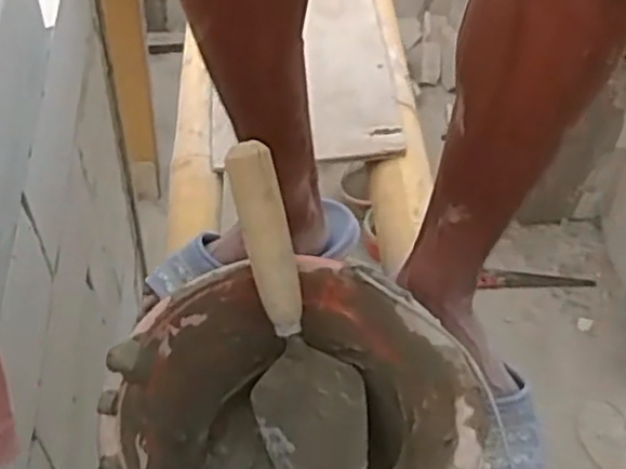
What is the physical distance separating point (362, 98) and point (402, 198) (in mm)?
153

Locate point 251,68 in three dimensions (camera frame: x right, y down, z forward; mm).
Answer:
(-45, -118, 530)

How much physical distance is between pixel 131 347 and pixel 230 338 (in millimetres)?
107

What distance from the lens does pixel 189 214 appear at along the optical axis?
76.2 cm

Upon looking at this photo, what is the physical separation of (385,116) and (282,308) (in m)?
0.408

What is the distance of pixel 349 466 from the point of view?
55.4 cm

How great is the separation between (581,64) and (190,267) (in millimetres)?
372

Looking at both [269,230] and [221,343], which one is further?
[221,343]

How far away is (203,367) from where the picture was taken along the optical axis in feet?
1.890

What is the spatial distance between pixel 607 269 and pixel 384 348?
2398 mm

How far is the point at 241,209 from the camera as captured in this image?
0.510 m

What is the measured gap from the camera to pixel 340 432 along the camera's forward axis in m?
0.558

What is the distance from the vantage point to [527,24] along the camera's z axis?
1.390ft

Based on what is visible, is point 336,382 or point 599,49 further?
point 336,382

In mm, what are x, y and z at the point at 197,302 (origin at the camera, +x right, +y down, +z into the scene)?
(-86, 50, 537)

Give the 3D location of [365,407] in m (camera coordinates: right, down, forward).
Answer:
(0.040, 0.133, 0.558)

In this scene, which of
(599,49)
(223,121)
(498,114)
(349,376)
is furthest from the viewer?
(223,121)

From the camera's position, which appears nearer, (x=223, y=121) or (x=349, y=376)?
(x=349, y=376)

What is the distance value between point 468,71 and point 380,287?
6.12 inches

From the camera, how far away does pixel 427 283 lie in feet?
1.948

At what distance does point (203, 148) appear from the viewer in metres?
0.835

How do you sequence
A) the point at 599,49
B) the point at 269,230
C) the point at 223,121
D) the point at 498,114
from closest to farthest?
the point at 599,49
the point at 498,114
the point at 269,230
the point at 223,121

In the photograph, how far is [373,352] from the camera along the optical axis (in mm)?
555
